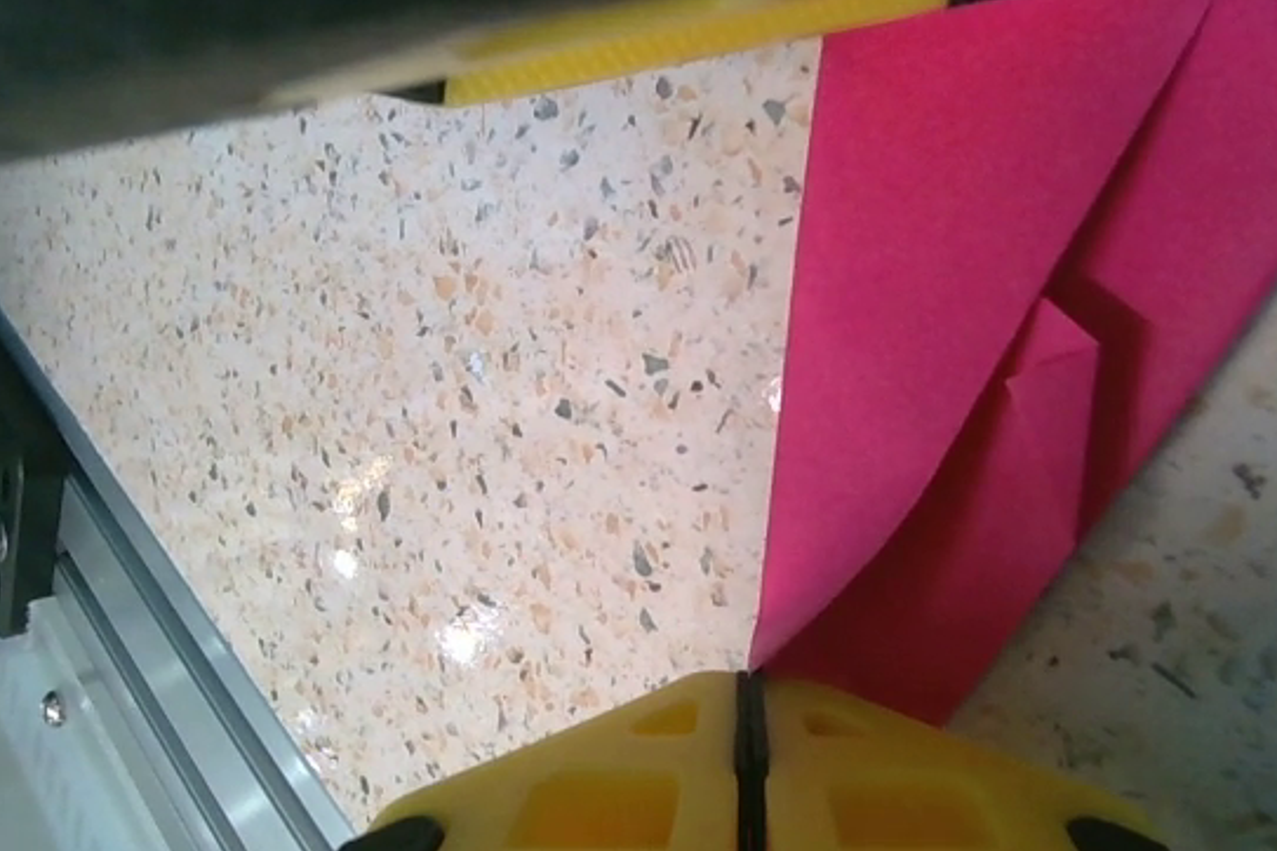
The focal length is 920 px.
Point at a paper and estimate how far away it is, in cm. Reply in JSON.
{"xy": [1066, 182], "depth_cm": 7.8}
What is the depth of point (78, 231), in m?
0.23
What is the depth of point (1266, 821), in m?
0.08
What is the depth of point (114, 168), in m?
0.21
